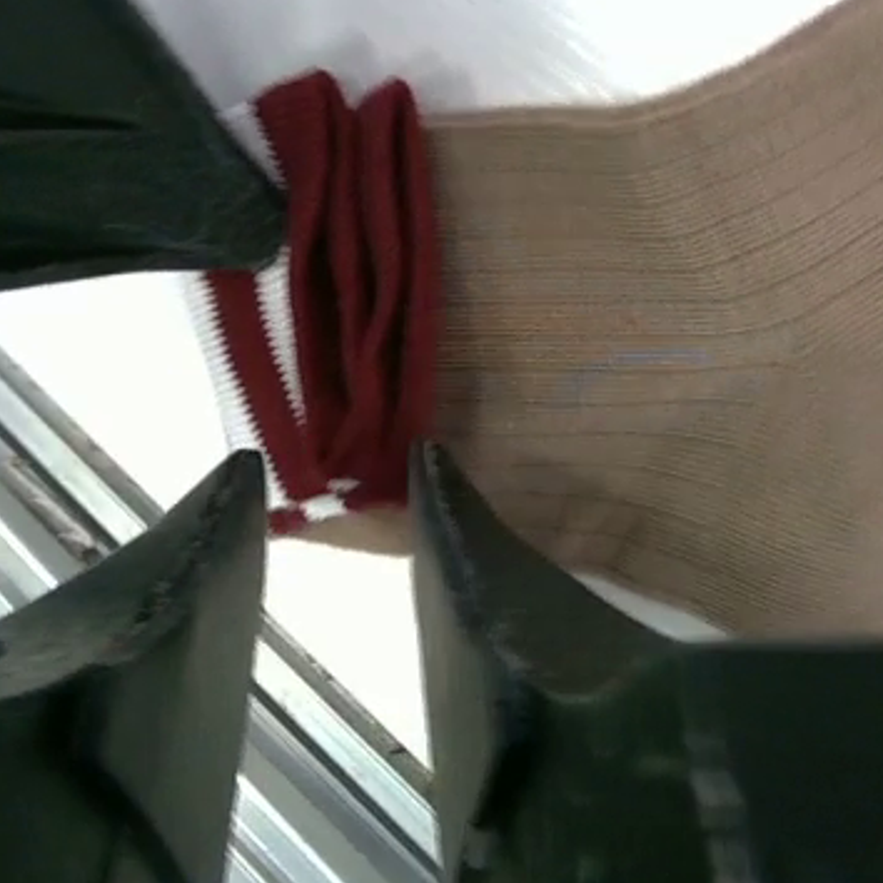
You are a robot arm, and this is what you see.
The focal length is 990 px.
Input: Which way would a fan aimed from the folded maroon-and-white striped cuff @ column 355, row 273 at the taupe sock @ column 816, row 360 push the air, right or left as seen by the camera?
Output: right
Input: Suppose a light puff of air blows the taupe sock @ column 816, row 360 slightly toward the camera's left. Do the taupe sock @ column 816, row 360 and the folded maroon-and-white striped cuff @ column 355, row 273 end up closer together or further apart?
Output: closer together
